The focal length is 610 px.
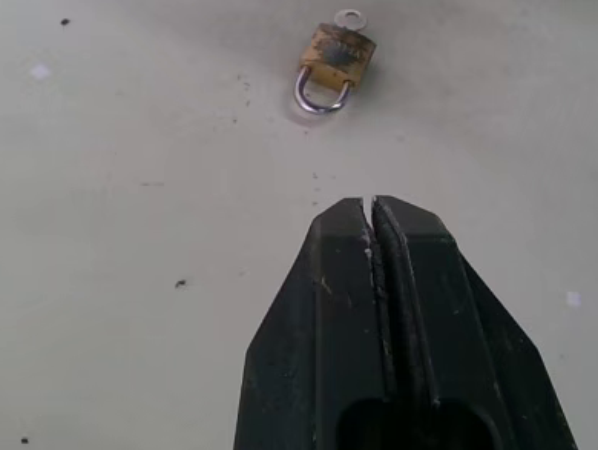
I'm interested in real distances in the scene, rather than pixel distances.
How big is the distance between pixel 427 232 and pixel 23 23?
192 mm

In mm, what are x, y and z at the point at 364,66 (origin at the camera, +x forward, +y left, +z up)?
(218, -24, 58)

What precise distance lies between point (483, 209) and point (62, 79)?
148 millimetres

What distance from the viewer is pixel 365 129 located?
0.688 ft

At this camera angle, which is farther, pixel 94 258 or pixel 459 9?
pixel 459 9

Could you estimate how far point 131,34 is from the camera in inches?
8.56

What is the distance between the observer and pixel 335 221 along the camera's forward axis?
84 mm

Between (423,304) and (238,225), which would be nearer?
(423,304)

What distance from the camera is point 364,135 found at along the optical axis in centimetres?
20.8

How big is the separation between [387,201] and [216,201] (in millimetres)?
107

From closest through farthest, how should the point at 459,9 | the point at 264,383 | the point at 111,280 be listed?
the point at 264,383 < the point at 111,280 < the point at 459,9

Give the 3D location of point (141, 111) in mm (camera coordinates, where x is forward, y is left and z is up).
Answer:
(201, 52, 38)

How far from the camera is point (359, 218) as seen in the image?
0.085m

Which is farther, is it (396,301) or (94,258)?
(94,258)

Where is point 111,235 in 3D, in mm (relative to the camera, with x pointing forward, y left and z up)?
(176, 54, -3)

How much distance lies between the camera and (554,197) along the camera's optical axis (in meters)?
0.205

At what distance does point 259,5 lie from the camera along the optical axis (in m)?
0.235

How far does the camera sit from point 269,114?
208mm

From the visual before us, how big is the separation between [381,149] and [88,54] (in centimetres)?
10.8

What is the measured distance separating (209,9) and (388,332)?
0.191 m

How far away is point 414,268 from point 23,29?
0.634ft

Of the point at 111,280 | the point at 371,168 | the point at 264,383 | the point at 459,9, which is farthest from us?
the point at 459,9

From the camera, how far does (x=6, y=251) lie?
169mm
